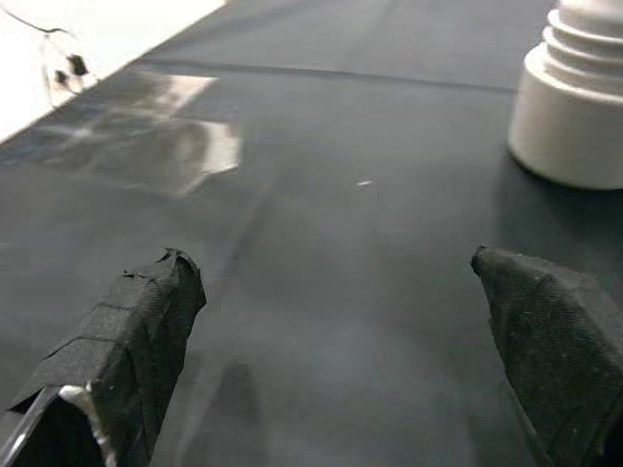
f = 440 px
Can you tell how far pixel (x=335, y=294) is from the camera?
approximately 15 cm
how far away is pixel (x=376, y=225) from the camera in this shot
approximately 17 cm
which is nearer, pixel (x=608, y=378) or pixel (x=179, y=222)
pixel (x=608, y=378)
What's the extra depth of pixel (x=601, y=187) beyond pixel (x=560, y=404)?
approximately 10 cm
Give the depth of pixel (x=138, y=274) relative to the camera.
approximately 8 cm
Could you tell me how far apart pixel (x=560, y=404) and pixel (x=138, y=274) really are?
approximately 8 cm
